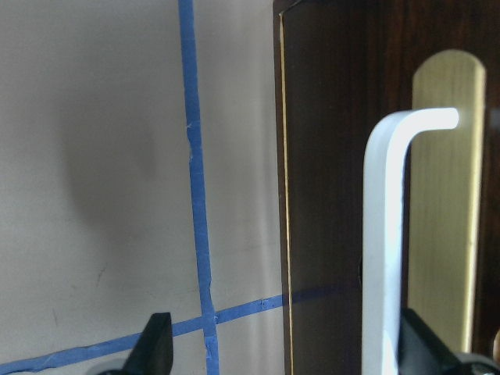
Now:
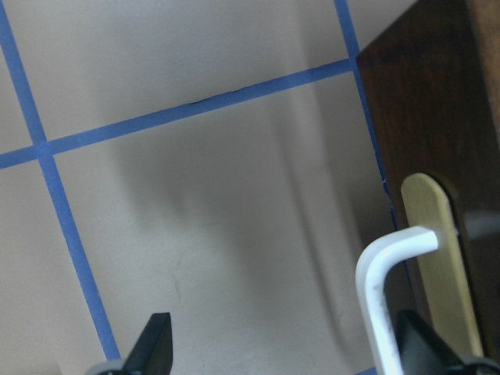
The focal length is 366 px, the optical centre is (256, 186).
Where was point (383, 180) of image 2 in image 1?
[188, 125]
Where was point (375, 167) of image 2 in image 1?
[181, 108]
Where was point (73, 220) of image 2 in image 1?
out of view
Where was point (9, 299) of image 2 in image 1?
out of view
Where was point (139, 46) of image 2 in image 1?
out of view
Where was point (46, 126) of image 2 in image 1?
out of view
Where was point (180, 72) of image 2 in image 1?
out of view
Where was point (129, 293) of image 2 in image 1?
out of view
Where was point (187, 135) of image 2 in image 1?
out of view
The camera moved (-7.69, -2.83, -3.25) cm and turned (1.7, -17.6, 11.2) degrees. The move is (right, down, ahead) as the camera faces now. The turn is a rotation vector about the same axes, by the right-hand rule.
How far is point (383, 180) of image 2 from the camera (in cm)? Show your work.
Same point in image 1: (188, 125)
Lens distortion: small
Corrected for the turn = (188, 125) rotated by (-1.7, 17.6, -11.2) degrees = (291, 140)
Disparity in x = 291 - 383 = -92 px
Pixels from centre = 291 - 256 = 35 px
Depth = (focal length * move right - pixels from centre * move ahead) / disparity = (366 * (-7.69) - 35 * (-3.25)) / (-92) = (-2814.54 - (-113.75)) / (-92) = -2700.79 / (-92) = 29.4 cm
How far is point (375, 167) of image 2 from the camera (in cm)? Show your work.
Same point in image 1: (181, 108)
Lens distortion: small
Corrected for the turn = (181, 108) rotated by (-1.7, 17.6, -11.2) degrees = (282, 126)
Disparity in x = 282 - 375 = -93 px
Pixels from centre = 282 - 256 = 26 px
Depth = (focal length * move right - pixels from centre * move ahead) / disparity = (366 * (-7.69) - 26 * (-3.25)) / (-93) = (-2814.54 - (-84.5)) / (-93) = -2730.04 / (-93) = 29.4 cm
